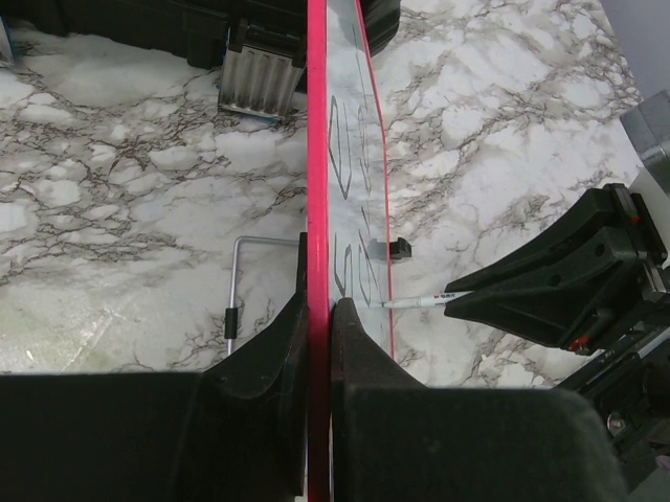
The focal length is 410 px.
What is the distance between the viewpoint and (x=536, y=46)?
579mm

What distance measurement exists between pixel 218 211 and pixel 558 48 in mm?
558

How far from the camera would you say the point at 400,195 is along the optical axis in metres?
0.444

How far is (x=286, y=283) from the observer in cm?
37.8

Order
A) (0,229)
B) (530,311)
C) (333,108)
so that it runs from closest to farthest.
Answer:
1. (333,108)
2. (530,311)
3. (0,229)

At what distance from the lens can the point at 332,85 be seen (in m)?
0.163

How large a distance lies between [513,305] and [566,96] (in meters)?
0.455

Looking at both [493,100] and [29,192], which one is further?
[493,100]

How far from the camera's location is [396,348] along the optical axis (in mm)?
408

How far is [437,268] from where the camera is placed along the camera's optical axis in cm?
44.4

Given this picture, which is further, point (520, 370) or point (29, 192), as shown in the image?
point (520, 370)

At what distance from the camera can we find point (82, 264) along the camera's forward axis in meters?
0.321

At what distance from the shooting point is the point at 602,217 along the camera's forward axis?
236mm

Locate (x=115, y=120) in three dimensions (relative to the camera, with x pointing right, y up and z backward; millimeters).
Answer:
(-191, 117, -350)

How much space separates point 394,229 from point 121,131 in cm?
27.1

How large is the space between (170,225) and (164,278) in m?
0.046

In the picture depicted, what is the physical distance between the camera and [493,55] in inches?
21.36

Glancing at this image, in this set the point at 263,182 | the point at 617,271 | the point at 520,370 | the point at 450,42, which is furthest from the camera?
the point at 450,42

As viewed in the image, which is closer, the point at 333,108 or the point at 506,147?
the point at 333,108

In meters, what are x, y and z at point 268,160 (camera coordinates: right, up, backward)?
(-0.067, 0.092, -0.395)

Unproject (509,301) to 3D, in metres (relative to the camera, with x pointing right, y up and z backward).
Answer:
(0.115, -0.031, -0.275)

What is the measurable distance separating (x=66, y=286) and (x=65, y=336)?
0.038 m
